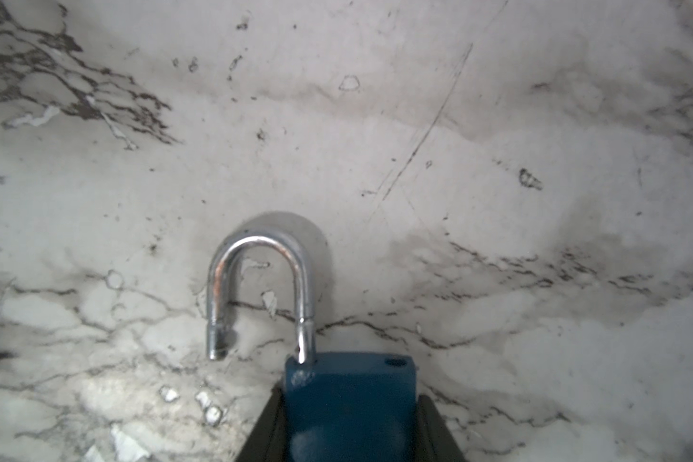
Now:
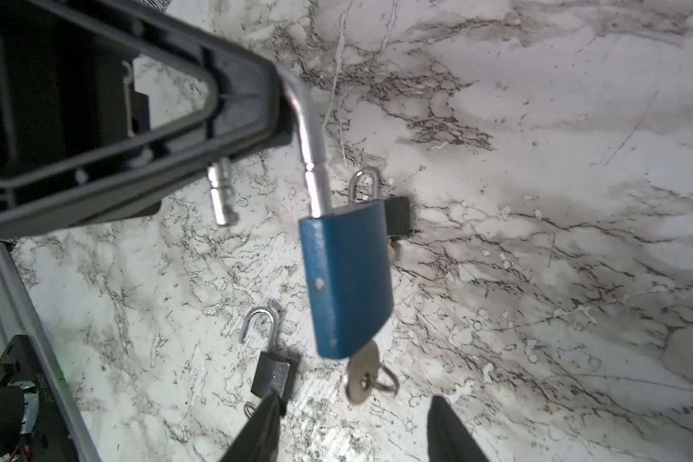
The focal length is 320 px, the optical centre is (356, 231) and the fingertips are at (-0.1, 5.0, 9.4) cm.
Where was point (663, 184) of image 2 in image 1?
[466, 240]
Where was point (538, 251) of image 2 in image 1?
[271, 379]
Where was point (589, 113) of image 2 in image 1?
[363, 74]
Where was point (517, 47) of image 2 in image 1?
out of view
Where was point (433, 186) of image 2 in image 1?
[33, 232]
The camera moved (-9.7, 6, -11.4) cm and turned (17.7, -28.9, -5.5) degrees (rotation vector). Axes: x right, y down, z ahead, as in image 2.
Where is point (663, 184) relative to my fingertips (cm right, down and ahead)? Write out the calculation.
In image 1: (466, 240)
Lens distortion: small
Corrected for the turn = (466, 240) rotated by (-17.7, 28.9, 5.5) degrees = (725, 400)
Disparity in y = 400 − 184 = 216 px
Pixels from centre = 400 − 231 = 169 px
Depth = (focal length × move down − pixels from centre × move ahead) ÷ disparity = (320 × 6 − 169 × (-11.4)) ÷ 216 = (1920 − (-1926.6)) ÷ 216 = 3846.6 ÷ 216 = 17.8 cm
Right of the camera ≈ 17.2 cm
Down from the camera ≈ -2.4 cm
From the fingertips = (right, down, depth) − fingertips = (17.2, -2.4, 17.8) − (-0.1, 5.0, 9.4) = (17.3, -7.4, 8.4) cm
Between the fingers? no
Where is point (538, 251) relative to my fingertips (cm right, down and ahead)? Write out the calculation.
In image 1: (271, 379)
Lens distortion: small
Corrected for the turn = (271, 379) rotated by (-17.7, 28.9, 5.5) degrees = (414, 518)
Disparity in y = 518 − 251 = 267 px
Pixels from centre = 518 − 231 = 287 px
Depth = (focal length × move down − pixels from centre × move ahead) ÷ disparity = (320 × 6 − 287 × (-11.4)) ÷ 267 = (1920 − (-3271.8)) ÷ 267 = 5191.8 ÷ 267 = 19.4 cm
Right of the camera = (x − centre x) × depth ÷ focal length = (538 − 356) × 19.4 ÷ 320 = 11.0 cm
Down from the camera = (y − centre y) × depth ÷ focal length = (251 − 231) × 19.4 ÷ 320 = 1.2 cm
From the fingertips = (right, down, depth) − fingertips = (11.0, 1.2, 19.4) − (-0.1, 5.0, 9.4) = (11.1, -3.8, 10.0) cm
Between the fingers? no
